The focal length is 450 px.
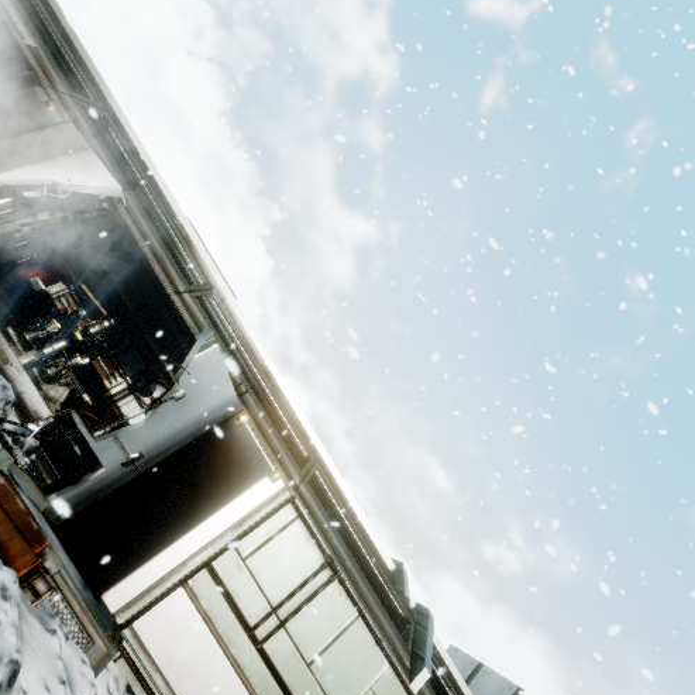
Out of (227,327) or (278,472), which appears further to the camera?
(227,327)

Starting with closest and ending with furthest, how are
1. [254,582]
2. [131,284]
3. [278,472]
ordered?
[254,582] < [278,472] < [131,284]

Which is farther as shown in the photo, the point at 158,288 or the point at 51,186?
the point at 158,288

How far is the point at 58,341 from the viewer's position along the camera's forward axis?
11704 millimetres

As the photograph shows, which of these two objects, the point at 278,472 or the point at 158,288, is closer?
the point at 278,472

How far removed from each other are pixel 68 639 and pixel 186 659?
1997 mm

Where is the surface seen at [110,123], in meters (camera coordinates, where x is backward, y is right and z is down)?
(-7.74, -4.15, -3.89)

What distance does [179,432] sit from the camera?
19.9ft

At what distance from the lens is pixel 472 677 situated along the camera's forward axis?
51.0 ft

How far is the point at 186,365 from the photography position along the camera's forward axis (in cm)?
576

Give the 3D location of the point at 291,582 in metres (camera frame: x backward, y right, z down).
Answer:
(-6.42, -0.83, 3.38)

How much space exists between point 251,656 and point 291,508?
195 centimetres

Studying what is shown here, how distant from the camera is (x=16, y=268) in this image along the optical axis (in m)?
14.3

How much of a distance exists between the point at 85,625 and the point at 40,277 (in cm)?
1337

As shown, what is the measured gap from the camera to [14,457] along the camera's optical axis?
5.49m

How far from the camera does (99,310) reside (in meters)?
13.3

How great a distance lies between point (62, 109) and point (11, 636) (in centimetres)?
708

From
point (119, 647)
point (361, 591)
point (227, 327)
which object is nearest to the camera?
point (119, 647)

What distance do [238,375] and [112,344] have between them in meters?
8.36

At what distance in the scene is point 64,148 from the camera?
5984 mm

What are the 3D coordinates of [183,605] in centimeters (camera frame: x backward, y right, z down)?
(-579, -215, 337)

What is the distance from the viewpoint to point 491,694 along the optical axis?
47.9ft

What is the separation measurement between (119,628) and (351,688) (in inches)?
133
